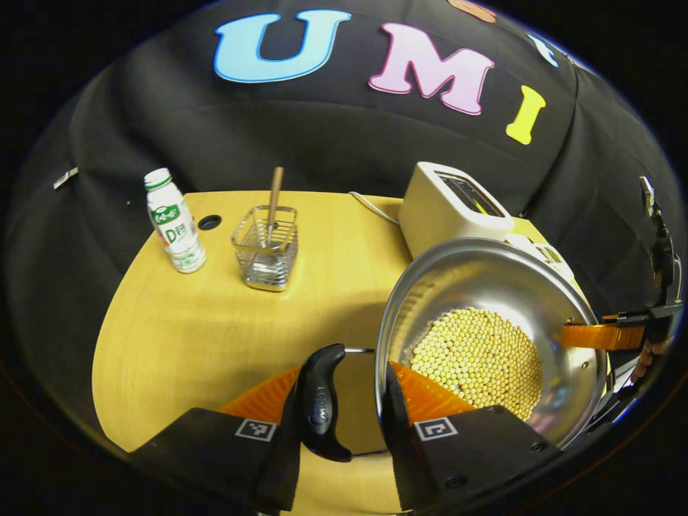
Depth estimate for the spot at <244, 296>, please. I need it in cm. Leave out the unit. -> 32.6
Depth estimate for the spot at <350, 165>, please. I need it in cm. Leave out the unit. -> 64.2
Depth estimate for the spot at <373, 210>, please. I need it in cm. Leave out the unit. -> 55.0
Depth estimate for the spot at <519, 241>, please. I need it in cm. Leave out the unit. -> 44.7
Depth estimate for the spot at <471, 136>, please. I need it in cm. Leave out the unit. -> 56.1
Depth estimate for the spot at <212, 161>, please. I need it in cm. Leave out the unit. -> 52.9
